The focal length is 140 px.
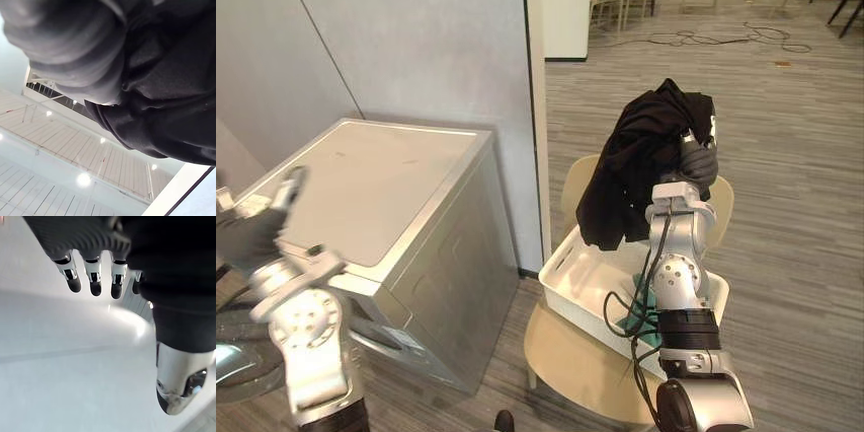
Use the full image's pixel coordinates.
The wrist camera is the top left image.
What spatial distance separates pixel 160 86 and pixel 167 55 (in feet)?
0.05

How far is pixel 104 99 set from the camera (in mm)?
87

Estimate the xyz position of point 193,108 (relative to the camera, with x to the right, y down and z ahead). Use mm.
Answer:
(45, 0, 69)

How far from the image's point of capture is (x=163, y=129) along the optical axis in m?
0.09

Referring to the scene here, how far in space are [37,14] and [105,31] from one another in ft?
0.07

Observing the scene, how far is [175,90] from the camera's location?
6.6 centimetres

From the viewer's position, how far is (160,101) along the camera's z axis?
0.262 feet

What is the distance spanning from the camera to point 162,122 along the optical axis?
0.279 feet

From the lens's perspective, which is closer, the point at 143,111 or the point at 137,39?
the point at 137,39

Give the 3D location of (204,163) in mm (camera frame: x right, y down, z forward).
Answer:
(69, 40, 92)

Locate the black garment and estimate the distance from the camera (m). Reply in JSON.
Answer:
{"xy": [188, 80], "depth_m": 0.055}

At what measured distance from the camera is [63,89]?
0.08 metres

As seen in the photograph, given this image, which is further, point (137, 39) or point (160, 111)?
point (160, 111)

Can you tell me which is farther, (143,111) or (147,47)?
(143,111)

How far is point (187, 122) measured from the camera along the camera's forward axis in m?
0.07

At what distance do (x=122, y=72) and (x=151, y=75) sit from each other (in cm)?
1.9

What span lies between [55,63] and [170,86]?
55 mm

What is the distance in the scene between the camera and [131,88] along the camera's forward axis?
86 mm
